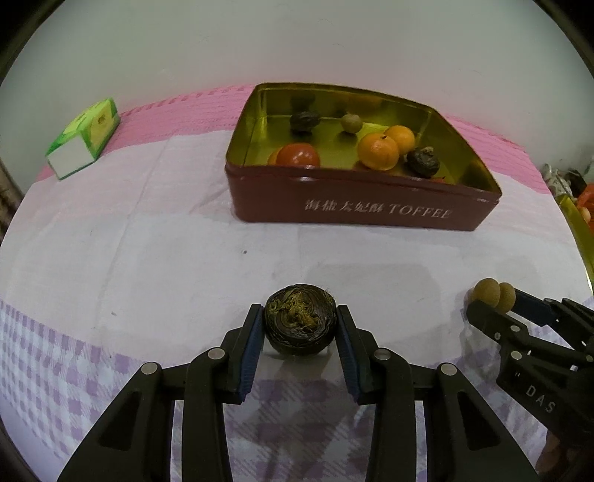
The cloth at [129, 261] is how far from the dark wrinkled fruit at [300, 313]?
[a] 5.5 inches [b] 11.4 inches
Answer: a
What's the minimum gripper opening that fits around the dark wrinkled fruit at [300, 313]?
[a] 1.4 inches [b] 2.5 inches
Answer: a
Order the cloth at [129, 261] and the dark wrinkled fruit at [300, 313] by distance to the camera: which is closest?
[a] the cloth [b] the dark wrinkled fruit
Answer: b
